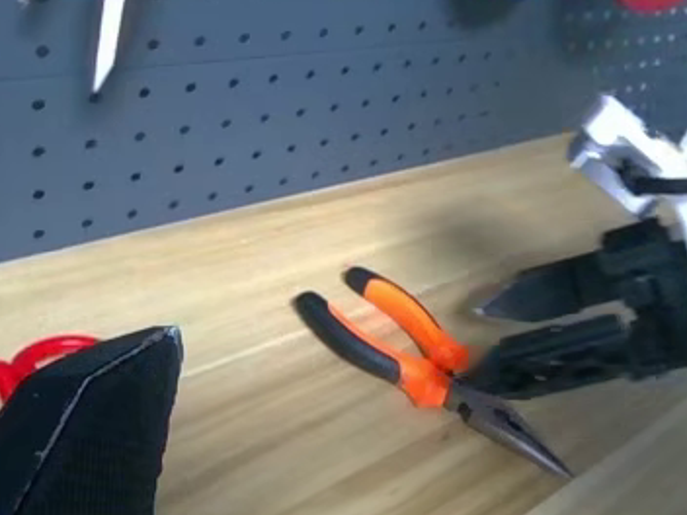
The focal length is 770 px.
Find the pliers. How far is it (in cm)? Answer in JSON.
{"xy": [434, 381], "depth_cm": 39.0}
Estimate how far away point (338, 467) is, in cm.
36.1
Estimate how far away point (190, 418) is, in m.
0.354
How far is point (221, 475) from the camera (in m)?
0.340
